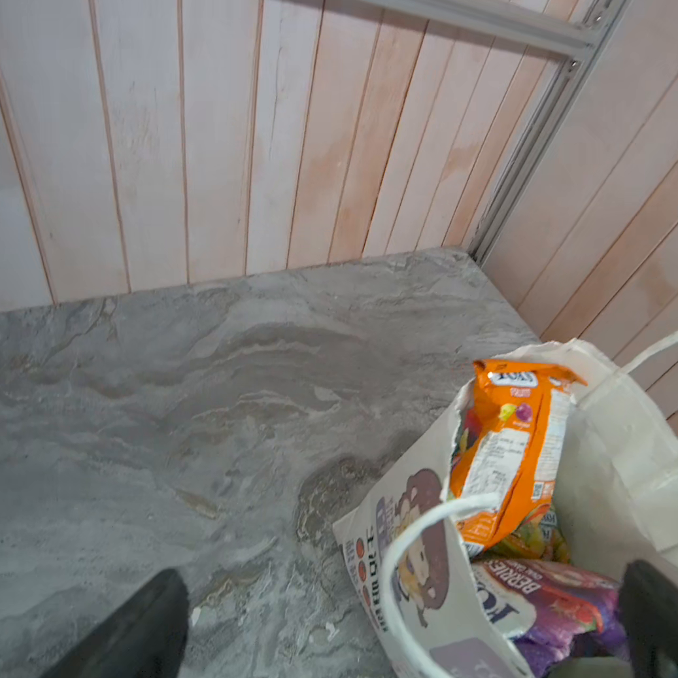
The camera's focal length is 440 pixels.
With the gripper at the image centre, which of its sides is more likely to bump the orange pouch @ 522,401, right or left?
A. left B. right
B
Swiping the purple snack pouch @ 548,602 away from the gripper: right or left, from the camera's view?
A. right B. left
A
If this image were a map with north pointing down, which of the purple snack pouch @ 548,602 or the orange pouch @ 522,401 would lie further north?
A. the orange pouch B. the purple snack pouch
B
